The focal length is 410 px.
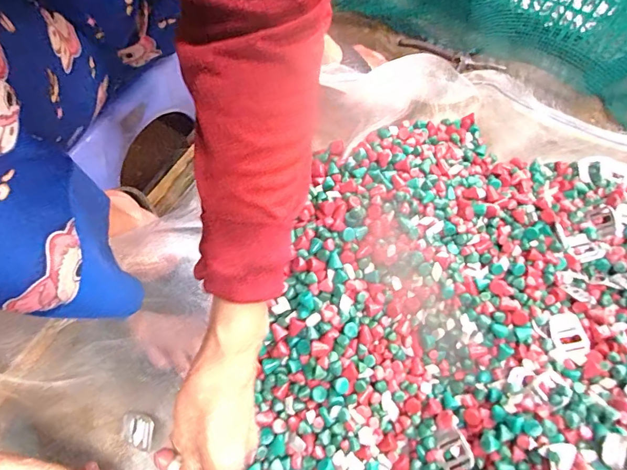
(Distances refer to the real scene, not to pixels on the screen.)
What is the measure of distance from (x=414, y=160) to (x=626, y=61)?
0.340 meters

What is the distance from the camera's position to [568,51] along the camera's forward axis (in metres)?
0.591

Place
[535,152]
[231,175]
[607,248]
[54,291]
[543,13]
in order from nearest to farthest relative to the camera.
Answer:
[54,291], [231,175], [607,248], [535,152], [543,13]

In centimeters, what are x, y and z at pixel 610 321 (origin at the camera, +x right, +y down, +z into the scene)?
(29.4, 8.6, 39.2)

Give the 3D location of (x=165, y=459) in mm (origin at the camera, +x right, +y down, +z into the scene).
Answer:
(-110, 170, 318)

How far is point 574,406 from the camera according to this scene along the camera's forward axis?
345 millimetres

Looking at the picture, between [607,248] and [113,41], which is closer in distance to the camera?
[113,41]

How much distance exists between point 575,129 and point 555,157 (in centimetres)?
3.9

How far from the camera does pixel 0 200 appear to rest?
0.201m

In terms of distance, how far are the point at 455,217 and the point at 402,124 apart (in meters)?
0.147

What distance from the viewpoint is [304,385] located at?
383mm

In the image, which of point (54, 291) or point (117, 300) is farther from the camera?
point (117, 300)

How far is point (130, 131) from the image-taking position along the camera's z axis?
0.486 m

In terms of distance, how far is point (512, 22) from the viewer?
58.9 centimetres

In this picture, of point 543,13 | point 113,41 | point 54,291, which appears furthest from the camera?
point 543,13

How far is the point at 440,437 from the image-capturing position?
1.234ft

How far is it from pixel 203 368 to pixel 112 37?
0.283 m

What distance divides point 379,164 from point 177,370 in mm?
291

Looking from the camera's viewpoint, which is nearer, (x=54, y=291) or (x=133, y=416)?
(x=54, y=291)

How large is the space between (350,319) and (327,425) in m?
0.096

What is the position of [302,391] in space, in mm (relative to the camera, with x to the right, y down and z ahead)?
(-10, 144, 380)

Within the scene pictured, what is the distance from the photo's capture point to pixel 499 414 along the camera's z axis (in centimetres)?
36.1

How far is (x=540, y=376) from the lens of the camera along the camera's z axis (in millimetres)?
358
